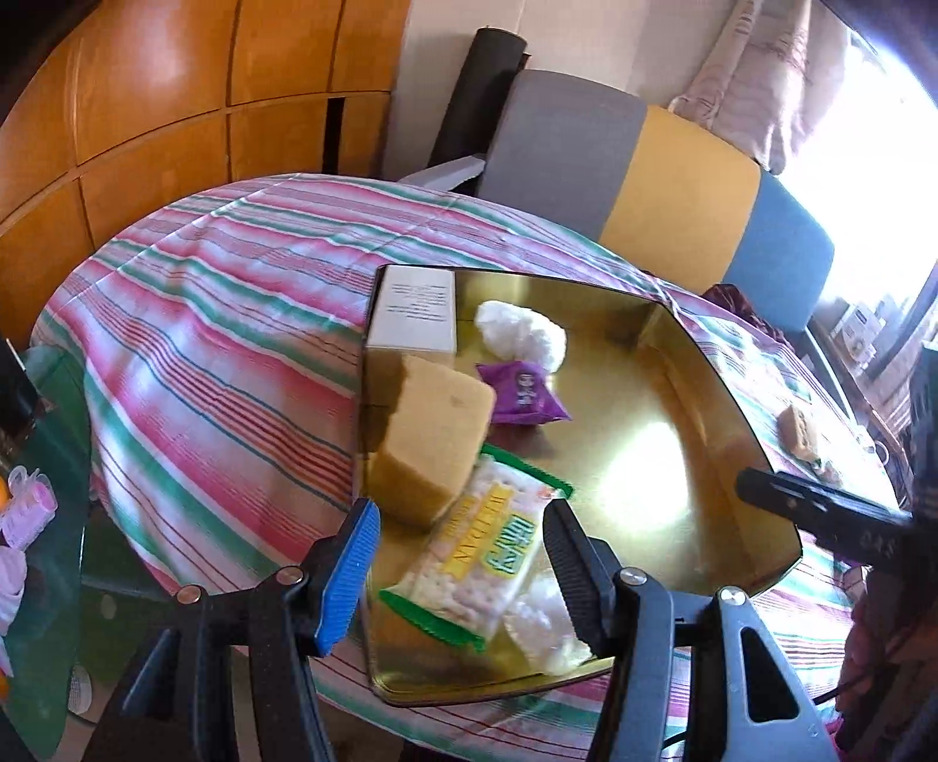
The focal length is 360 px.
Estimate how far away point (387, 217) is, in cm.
43.6
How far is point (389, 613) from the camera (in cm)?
15.4
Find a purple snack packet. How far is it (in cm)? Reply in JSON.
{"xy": [521, 394], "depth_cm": 22.3}
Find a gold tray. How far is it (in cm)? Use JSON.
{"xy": [727, 410], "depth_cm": 24.0}
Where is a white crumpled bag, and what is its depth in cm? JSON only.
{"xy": [521, 337], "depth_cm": 26.6}
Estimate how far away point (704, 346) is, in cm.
39.1
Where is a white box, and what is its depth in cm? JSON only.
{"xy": [416, 310], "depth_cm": 22.3}
